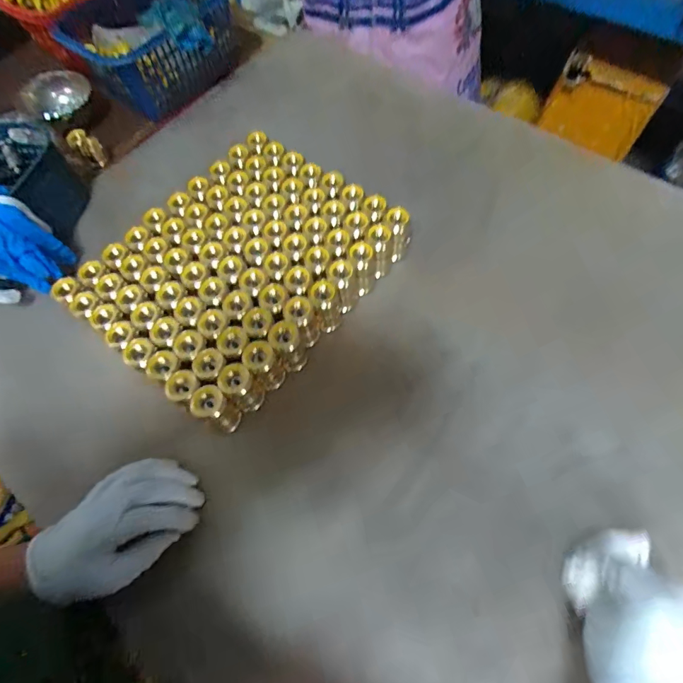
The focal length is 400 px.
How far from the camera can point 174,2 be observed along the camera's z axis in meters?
0.646

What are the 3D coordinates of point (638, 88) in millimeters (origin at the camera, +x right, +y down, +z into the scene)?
(653, -557, 886)

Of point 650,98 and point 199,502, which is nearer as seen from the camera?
point 199,502

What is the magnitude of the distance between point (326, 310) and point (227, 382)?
0.127 meters

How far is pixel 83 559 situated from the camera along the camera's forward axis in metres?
0.336

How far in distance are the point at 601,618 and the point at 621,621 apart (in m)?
0.014

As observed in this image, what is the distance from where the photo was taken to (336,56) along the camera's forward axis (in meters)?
0.772

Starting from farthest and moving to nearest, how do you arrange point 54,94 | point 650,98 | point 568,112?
point 568,112 → point 650,98 → point 54,94

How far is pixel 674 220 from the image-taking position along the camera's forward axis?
457mm

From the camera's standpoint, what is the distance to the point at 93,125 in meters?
0.708

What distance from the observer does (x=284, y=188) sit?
49.7 cm

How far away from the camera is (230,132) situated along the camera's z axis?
2.685ft

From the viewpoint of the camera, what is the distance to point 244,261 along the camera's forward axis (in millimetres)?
457

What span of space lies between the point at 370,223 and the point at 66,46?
593 mm

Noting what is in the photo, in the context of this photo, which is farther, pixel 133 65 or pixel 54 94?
pixel 54 94

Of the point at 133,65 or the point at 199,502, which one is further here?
the point at 133,65

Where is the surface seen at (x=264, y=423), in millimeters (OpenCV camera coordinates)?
(-85, 90, 442)

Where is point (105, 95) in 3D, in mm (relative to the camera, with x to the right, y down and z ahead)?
(-387, -403, 663)

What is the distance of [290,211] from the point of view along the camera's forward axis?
48.5 cm

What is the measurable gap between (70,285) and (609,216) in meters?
0.635

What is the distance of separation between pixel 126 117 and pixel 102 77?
0.086 metres

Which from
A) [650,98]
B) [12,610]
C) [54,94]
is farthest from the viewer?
[650,98]

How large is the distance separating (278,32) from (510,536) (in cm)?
92.0
